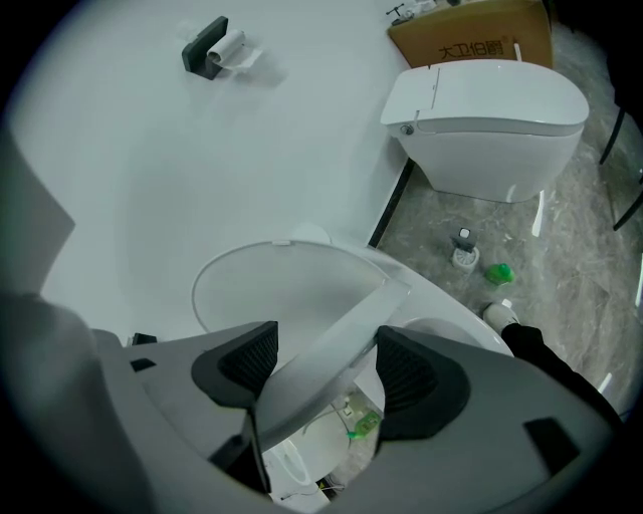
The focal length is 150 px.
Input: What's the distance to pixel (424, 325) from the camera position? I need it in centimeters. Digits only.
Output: 29.8
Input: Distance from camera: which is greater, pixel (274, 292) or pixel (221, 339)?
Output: pixel (274, 292)
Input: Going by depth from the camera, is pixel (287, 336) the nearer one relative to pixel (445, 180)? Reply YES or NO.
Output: YES.
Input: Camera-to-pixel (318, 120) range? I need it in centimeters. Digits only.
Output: 44.0
